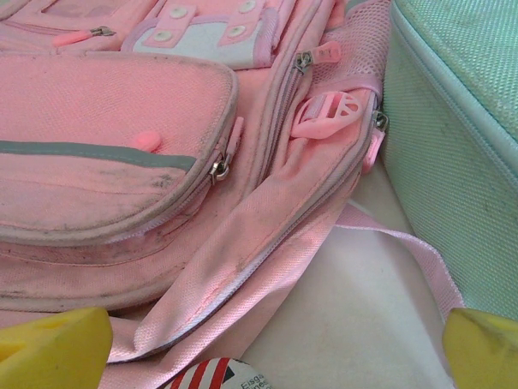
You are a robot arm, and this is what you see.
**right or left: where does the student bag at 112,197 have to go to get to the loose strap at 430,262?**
Right

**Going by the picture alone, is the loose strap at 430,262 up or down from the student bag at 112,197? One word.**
Down

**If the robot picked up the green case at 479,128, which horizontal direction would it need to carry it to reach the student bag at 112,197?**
Left

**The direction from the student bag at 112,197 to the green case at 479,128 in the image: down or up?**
Up

